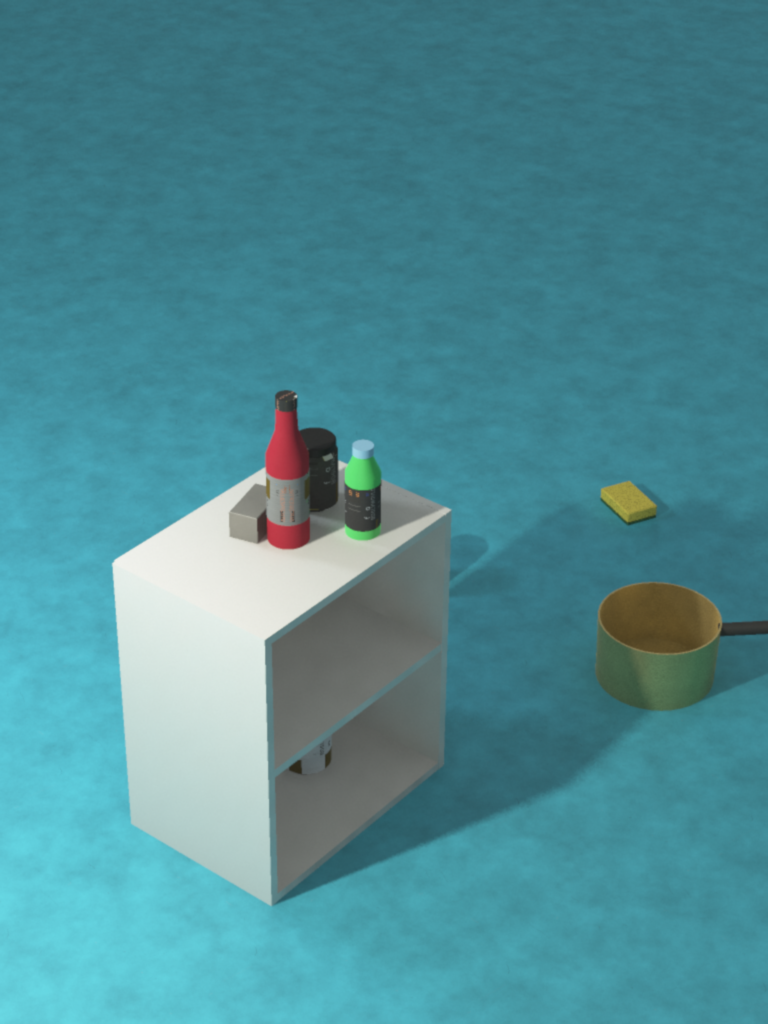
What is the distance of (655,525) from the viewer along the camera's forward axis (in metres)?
3.960

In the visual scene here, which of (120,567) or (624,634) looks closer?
(120,567)

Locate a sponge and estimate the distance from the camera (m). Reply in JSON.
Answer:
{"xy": [628, 503], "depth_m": 3.971}

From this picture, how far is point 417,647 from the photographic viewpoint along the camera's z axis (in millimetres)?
3237

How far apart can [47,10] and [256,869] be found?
3661 millimetres

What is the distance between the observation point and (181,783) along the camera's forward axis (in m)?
3.135

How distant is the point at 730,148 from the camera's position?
537.2 centimetres

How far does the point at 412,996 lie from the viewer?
117.25 inches

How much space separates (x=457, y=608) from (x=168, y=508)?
0.605 metres

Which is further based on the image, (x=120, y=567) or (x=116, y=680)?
(x=116, y=680)

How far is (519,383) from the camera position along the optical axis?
4.389 m

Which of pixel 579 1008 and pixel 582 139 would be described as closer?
pixel 579 1008

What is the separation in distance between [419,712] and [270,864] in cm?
39.4

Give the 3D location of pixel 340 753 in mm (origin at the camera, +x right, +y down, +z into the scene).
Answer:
(-68, 376, 3389)

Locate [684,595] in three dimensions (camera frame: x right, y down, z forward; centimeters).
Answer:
(49.7, 13.8, 360.2)

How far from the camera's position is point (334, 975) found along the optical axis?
301.0 centimetres

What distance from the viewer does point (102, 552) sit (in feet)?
12.700

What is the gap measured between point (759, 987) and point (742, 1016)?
2.45 inches
